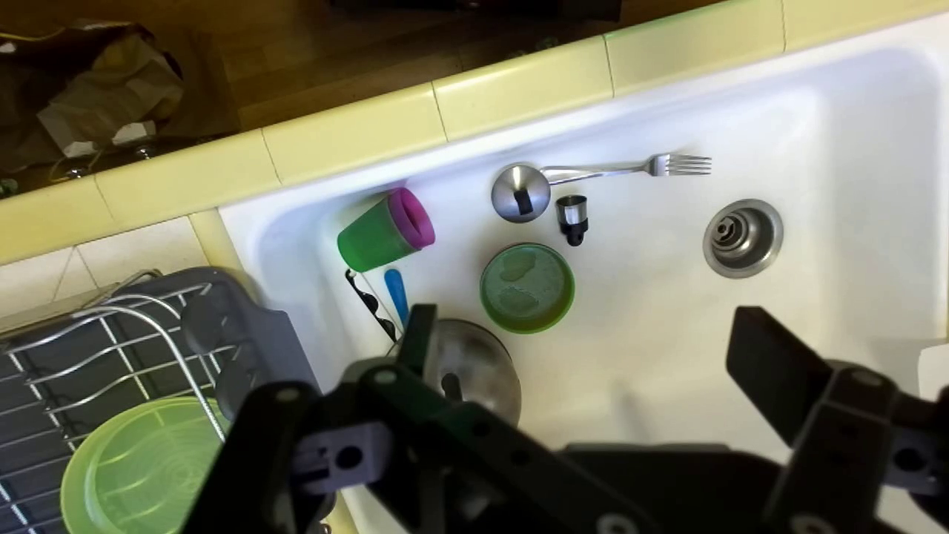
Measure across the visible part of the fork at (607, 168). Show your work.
True span ≈ 20.7 cm
Edges: (544, 173), (710, 162)
Apparent span = √((710 - 544)² + (173 - 162)²) = 166 px
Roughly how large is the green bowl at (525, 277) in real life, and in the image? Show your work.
True span ≈ 11.8 cm
Edges: (480, 288), (574, 288)
Apparent span = 574 - 480 = 94 px
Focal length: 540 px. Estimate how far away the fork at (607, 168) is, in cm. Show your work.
Distance from the camera = focal length × true span / apparent span = 540 × 20.7 / 166 = 67.3 cm
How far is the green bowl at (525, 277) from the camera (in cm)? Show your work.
Distance from the camera = focal length × true span / apparent span = 540 × 11.8 / 94 = 67.8 cm
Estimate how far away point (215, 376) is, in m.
0.457
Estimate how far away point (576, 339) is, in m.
0.753
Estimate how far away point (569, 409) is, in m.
0.786
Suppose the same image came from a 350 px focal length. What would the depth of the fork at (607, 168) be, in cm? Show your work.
Distance from the camera = focal length × true span / apparent span = 350 × 20.7 / 166 = 43.6 cm
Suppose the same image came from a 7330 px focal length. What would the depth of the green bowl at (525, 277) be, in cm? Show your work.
Distance from the camera = focal length × true span / apparent span = 7330 × 11.8 / 94 = 920.1 cm
